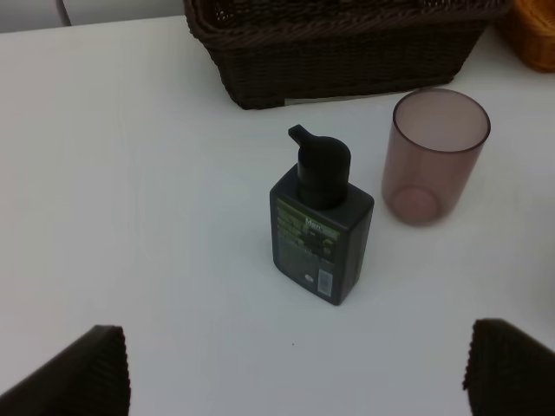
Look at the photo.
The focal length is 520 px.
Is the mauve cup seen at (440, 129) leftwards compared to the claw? Nope
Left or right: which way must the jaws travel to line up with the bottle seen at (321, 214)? Right
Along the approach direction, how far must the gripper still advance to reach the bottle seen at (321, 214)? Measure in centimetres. 19.5cm
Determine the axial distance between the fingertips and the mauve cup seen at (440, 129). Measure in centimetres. 29.9cm
